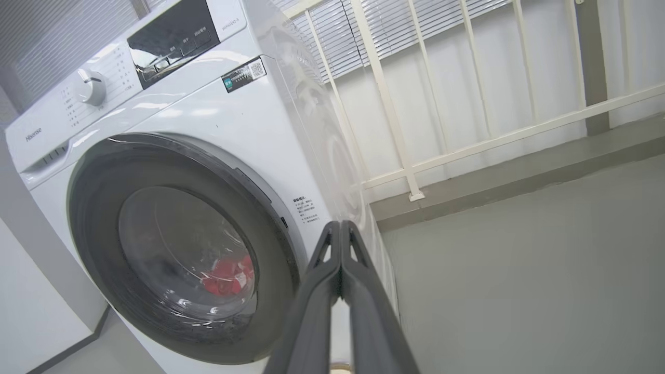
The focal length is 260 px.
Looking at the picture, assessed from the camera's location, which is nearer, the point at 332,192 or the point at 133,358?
the point at 332,192

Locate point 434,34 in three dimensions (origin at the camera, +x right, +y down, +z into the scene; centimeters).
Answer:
(44.5, -75.7, 107.3)

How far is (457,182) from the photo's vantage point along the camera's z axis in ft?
4.266

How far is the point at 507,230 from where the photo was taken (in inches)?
35.76

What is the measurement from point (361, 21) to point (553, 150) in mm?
1074

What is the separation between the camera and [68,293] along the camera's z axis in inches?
54.69

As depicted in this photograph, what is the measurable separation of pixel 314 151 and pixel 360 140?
3.196 feet

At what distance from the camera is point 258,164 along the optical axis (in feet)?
1.260

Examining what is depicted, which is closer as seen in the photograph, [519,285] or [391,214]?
[519,285]

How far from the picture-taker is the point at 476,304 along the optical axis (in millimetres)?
688

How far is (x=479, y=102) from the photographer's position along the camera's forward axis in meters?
1.164

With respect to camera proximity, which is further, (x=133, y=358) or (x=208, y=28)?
(x=133, y=358)

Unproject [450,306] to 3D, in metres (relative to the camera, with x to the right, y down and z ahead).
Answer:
(0.339, 0.276, 0.720)

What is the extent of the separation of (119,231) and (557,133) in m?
1.699

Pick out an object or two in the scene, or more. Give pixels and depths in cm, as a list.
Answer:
- white railing [404, 171]: 128.6 cm
- white washing machine [218, 114]: 35.6 cm

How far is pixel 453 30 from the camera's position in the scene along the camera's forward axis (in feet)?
3.536

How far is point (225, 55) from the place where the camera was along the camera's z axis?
32.5 cm

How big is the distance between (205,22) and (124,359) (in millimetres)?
1470
